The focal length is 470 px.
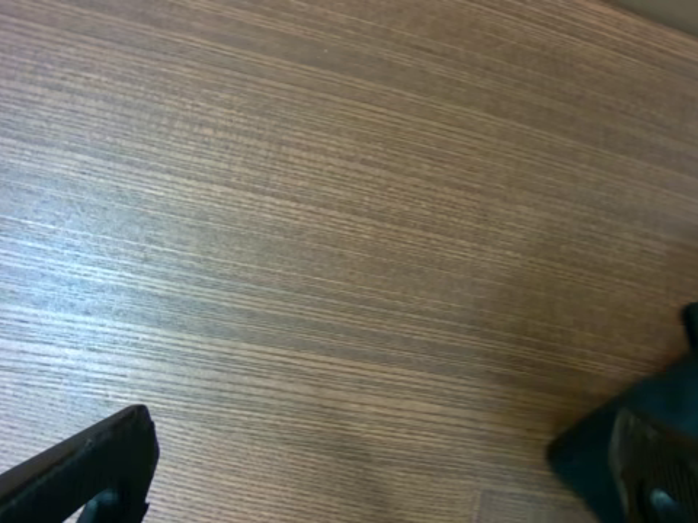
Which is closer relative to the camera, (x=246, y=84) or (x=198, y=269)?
(x=198, y=269)

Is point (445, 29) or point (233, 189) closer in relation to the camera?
point (233, 189)

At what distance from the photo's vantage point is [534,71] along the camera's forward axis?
0.256 m

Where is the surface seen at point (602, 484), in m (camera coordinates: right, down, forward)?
(0.115, 0.101, 0.202)

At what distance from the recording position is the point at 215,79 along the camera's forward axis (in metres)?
0.235

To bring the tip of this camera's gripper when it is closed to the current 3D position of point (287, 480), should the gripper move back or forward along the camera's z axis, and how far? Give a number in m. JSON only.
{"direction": "forward", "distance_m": 0.105}

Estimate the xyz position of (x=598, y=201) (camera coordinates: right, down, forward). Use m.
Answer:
(0.135, -0.033, 0.243)

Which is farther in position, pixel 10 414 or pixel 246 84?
pixel 246 84

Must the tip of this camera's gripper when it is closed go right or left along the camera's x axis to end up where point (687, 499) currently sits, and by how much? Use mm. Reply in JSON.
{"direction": "right", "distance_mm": 45}

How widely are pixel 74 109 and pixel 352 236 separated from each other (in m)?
0.139

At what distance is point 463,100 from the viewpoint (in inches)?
9.73

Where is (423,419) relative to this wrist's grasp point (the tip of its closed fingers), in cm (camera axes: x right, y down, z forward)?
(2.7, 3.8, 11.6)

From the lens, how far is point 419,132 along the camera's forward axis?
240 mm

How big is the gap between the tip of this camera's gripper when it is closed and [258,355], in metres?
0.124

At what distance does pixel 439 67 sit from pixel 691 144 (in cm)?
15.5

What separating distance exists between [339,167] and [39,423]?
0.166 metres

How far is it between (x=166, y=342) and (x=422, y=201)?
0.438 feet

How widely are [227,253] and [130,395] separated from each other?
0.071 metres

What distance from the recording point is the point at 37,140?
0.722ft

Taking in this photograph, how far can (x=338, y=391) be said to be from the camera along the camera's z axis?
0.689 feet

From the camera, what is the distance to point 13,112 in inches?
8.73

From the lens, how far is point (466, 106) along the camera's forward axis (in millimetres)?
246

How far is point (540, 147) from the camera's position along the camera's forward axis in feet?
0.808

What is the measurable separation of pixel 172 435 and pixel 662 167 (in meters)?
0.285

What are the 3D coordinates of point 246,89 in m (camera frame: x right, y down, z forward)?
(-0.050, -0.084, 0.235)
